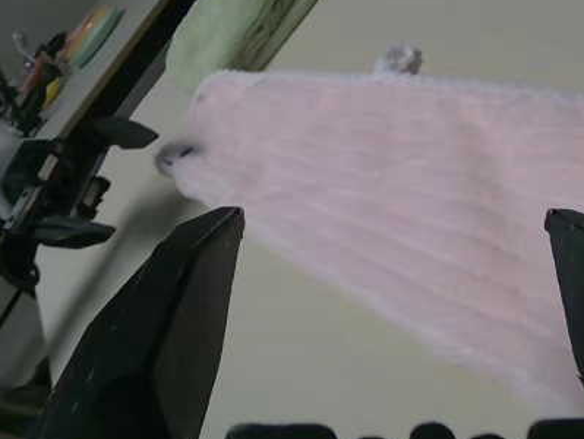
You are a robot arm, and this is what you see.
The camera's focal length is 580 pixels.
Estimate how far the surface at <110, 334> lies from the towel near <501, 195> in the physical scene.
8.0 in
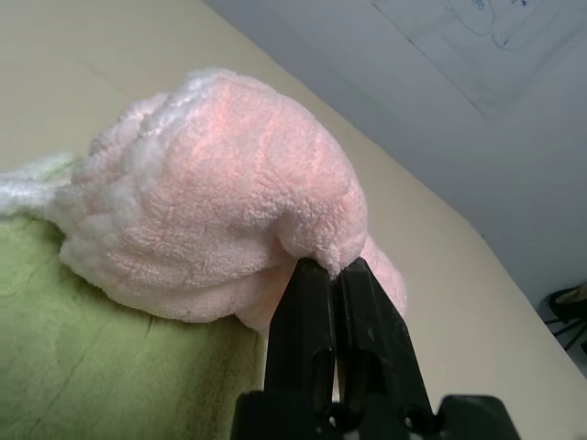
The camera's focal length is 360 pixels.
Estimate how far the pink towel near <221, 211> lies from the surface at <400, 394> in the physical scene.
2.5 in
